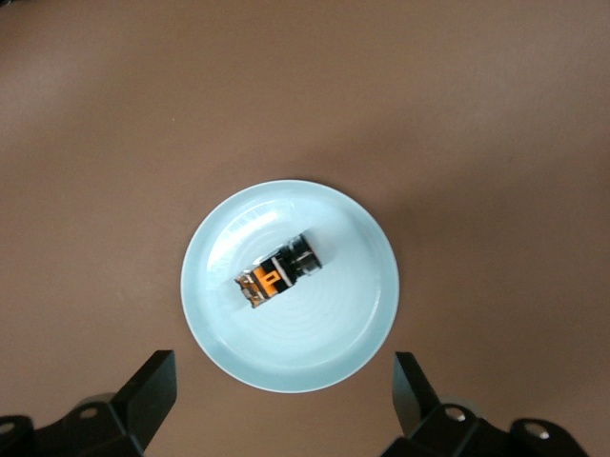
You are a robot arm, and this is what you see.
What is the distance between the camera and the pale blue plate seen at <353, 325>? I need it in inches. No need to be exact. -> 13
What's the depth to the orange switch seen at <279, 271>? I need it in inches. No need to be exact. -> 12
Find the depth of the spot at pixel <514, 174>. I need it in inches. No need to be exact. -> 13
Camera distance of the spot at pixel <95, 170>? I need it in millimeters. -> 326
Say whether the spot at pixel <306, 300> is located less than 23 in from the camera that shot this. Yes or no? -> yes
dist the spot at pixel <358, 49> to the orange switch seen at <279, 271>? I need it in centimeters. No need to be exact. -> 20
